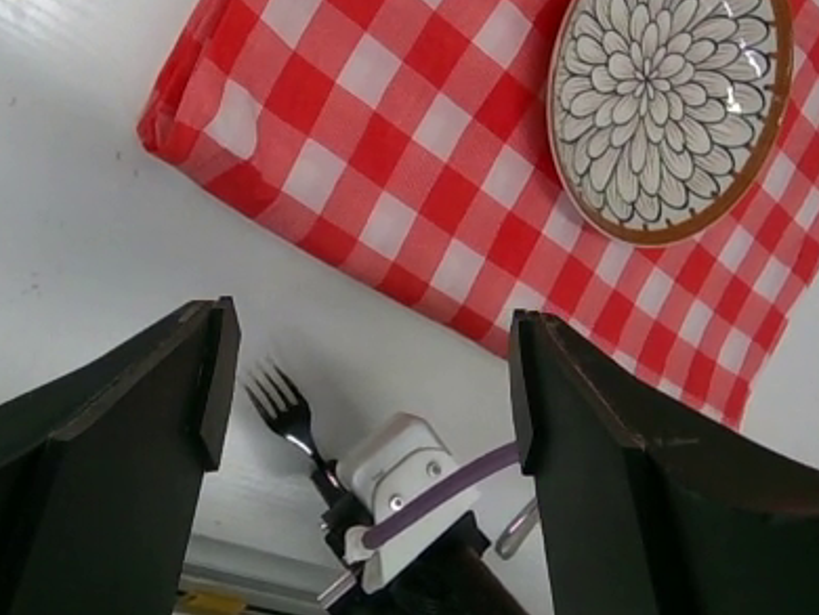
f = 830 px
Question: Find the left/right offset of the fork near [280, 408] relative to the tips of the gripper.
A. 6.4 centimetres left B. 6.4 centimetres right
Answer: A. 6.4 centimetres left

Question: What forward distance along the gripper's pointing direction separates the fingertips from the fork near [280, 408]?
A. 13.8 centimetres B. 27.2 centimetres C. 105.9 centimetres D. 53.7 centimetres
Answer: A. 13.8 centimetres

